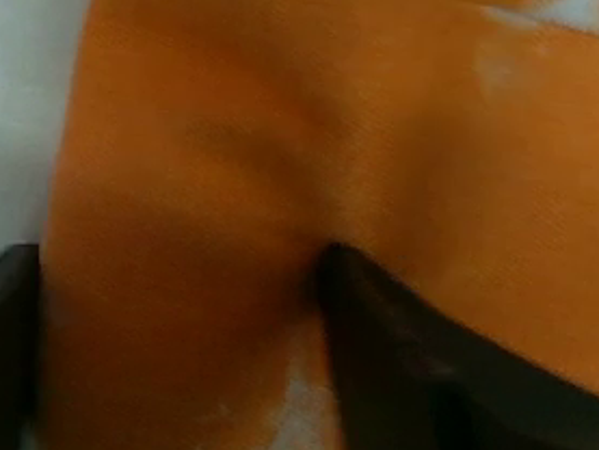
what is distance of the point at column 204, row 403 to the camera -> It's roughly 138 millimetres from the lens.
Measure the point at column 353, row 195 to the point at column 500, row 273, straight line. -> ~27 millimetres
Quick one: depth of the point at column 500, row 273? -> Estimated at 143 millimetres.
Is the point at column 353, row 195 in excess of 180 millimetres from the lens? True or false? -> false
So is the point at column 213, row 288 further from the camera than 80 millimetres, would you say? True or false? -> true
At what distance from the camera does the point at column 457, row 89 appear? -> Maybe 134 millimetres.
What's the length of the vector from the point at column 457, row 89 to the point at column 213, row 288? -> My estimate is 48 millimetres.
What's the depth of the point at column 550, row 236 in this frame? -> Roughly 143 millimetres from the viewpoint.
